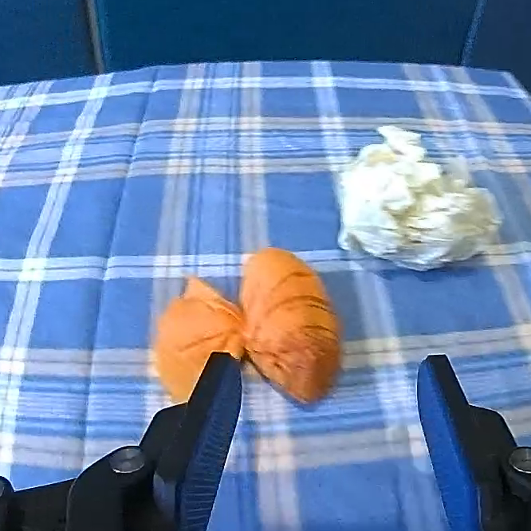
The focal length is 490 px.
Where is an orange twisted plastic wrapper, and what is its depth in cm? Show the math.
Location: (257, 322)
Edge pixels: (155, 325), (339, 325)
Size in pixels = 339 − 155 = 184 px
Physical size ≈ 6.9 cm
Distance from the camera = focal length × physical size / size in pixels = 490 × 6.9 / 184 = 18.4 cm
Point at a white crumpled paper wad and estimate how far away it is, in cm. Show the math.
Location: (413, 207)
Edge pixels: (338, 180), (500, 224)
Size in pixels = √((500 − 338)² + (224 − 180)²) = 168 px
Physical size ≈ 7.3 cm
Distance from the camera = focal length × physical size / size in pixels = 490 × 7.3 / 168 = 21.3 cm
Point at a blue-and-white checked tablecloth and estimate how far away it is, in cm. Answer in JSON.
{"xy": [25, 331], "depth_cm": 17.7}
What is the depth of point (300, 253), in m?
0.222
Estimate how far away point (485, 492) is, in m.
0.071
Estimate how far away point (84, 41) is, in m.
0.438
